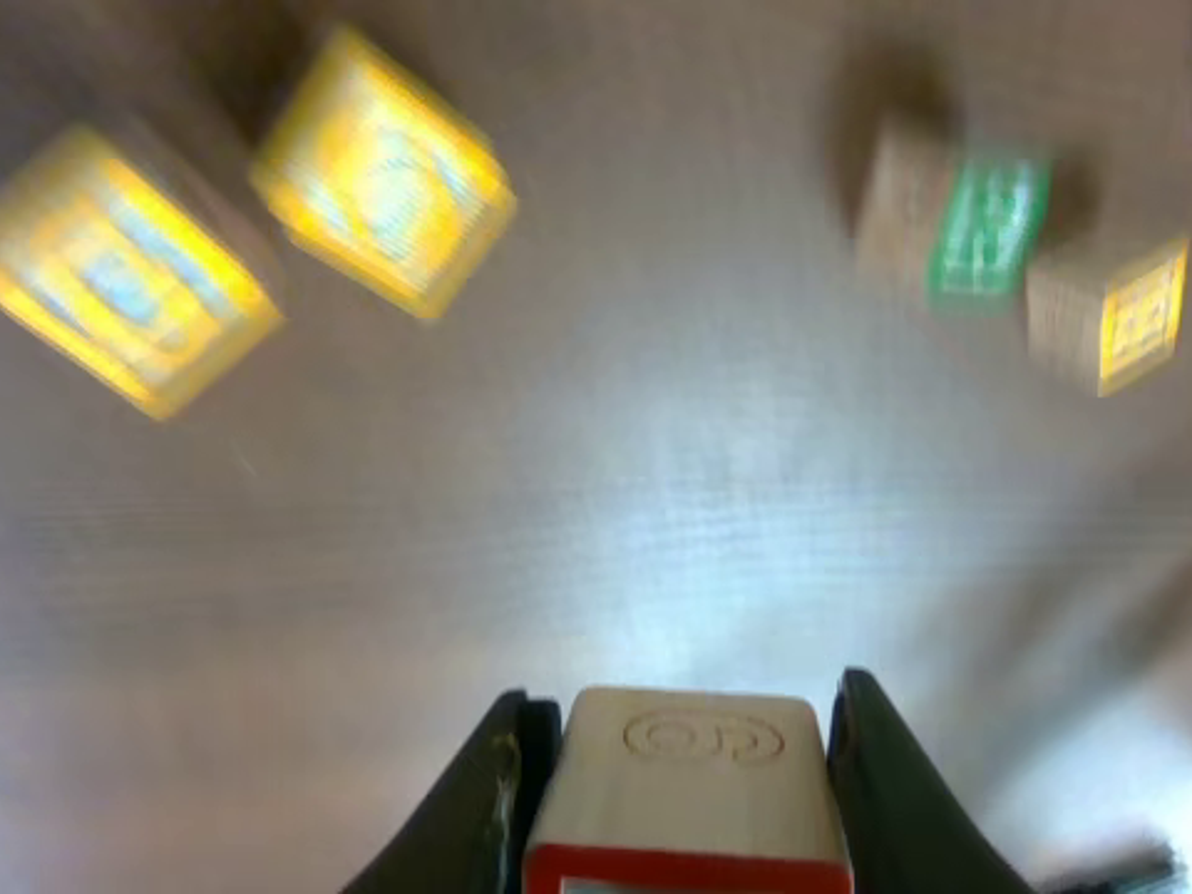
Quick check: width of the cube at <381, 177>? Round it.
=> approximately 3 centimetres
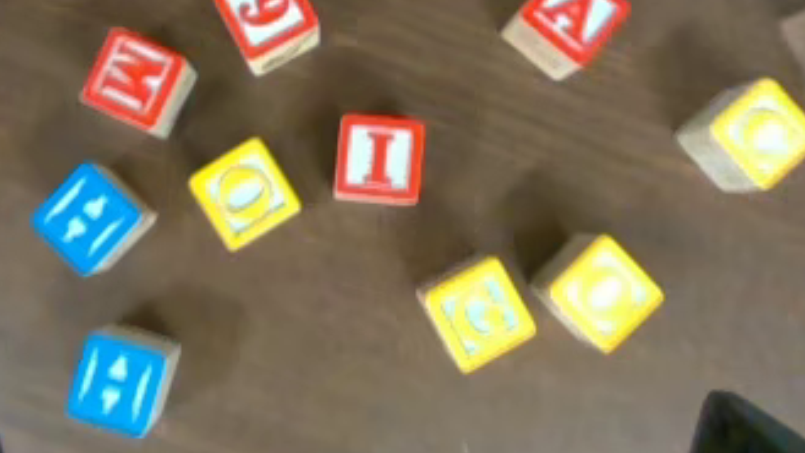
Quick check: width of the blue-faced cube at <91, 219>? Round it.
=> approximately 3 centimetres
